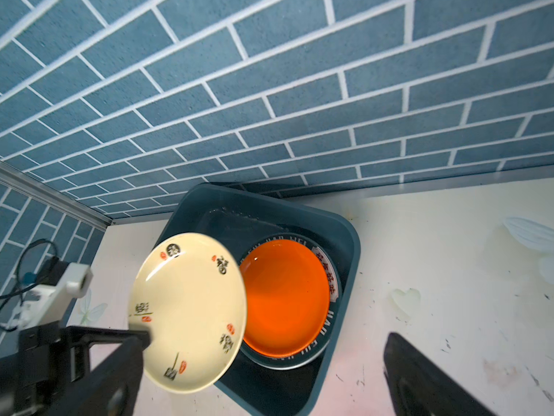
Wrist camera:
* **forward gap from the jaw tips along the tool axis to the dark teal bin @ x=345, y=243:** 0.23 metres.
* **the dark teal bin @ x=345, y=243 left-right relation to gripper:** Right.
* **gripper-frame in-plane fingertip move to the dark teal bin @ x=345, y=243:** 0.12 metres to the right, then 0.11 metres down.
